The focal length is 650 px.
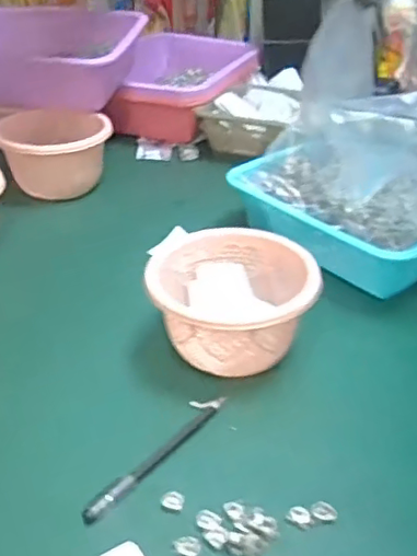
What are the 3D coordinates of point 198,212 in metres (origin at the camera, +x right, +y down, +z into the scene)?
(-0.013, -0.084, 0.842)

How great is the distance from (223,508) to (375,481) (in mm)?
117

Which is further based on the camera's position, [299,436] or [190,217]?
[190,217]

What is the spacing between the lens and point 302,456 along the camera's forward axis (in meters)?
0.503

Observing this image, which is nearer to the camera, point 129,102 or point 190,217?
point 190,217

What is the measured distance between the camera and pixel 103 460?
0.500m

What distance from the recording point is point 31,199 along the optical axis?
2.863 ft

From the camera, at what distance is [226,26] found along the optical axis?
2.149m

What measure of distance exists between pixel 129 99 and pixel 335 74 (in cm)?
36.5

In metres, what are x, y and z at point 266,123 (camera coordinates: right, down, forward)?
(0.085, -0.226, 0.952)

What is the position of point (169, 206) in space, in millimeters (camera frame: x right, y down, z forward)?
(-52, -95, 870)

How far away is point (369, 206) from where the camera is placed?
73.0 centimetres

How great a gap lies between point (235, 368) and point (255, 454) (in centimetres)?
8.0

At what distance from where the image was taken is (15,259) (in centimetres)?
74.7

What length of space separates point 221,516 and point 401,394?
19.8 centimetres

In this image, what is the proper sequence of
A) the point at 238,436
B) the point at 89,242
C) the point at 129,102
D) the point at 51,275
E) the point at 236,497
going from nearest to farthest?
the point at 236,497 → the point at 238,436 → the point at 51,275 → the point at 89,242 → the point at 129,102

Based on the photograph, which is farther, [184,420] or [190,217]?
[190,217]

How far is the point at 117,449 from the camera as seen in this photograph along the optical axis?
0.507 meters

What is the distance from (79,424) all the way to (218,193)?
1.432 ft

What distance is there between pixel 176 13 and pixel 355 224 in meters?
0.876

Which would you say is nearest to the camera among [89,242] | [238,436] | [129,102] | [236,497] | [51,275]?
[236,497]

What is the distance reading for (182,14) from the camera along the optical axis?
1411 mm

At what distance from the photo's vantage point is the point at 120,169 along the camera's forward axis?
957 mm
